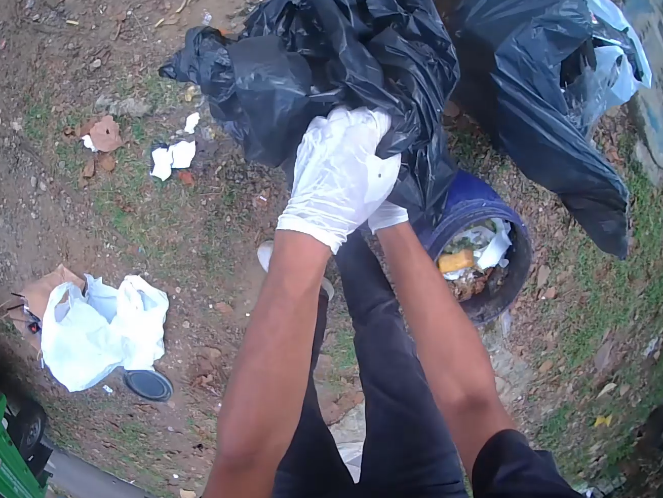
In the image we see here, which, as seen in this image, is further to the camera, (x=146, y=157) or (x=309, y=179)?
(x=146, y=157)

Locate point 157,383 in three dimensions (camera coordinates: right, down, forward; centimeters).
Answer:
(-86.7, 67.6, 128.5)

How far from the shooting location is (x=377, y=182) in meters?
0.255

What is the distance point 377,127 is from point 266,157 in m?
0.135

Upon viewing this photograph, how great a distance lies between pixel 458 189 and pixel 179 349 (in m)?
1.271

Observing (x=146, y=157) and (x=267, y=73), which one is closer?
(x=267, y=73)

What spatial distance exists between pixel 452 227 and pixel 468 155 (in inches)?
22.72

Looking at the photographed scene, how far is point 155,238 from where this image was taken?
37.71 inches

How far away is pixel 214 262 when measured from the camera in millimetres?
1022

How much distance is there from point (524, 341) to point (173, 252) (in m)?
1.686

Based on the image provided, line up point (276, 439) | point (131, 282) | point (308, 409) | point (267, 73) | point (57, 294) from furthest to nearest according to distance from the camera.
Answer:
1. point (131, 282)
2. point (57, 294)
3. point (308, 409)
4. point (276, 439)
5. point (267, 73)

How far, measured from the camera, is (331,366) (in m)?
1.314

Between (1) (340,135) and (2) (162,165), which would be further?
(2) (162,165)

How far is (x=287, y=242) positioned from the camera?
0.260m

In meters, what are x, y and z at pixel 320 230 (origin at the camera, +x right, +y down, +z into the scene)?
(-0.009, -0.015, 0.250)

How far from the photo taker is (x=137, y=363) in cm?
110.1

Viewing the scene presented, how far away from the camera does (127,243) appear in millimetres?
945

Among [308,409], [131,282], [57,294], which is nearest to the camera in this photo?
[308,409]

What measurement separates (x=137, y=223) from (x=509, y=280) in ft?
3.692

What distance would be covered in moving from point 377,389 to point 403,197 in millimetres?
374

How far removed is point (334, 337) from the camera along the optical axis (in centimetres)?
124.1

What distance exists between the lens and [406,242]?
369 mm

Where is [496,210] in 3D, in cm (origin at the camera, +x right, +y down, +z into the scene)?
(30.7, -7.3, 51.5)
